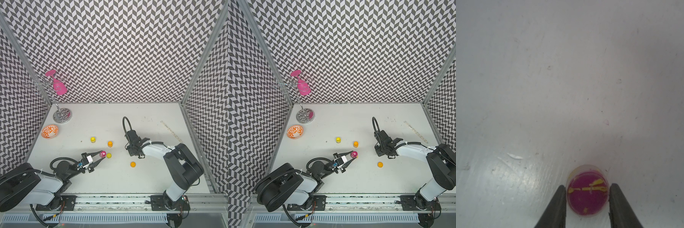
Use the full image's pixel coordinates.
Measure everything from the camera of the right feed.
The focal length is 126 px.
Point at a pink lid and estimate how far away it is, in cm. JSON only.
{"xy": [587, 195], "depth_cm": 8.3}
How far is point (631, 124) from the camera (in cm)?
11.1
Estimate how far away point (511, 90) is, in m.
0.10
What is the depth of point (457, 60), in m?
0.09
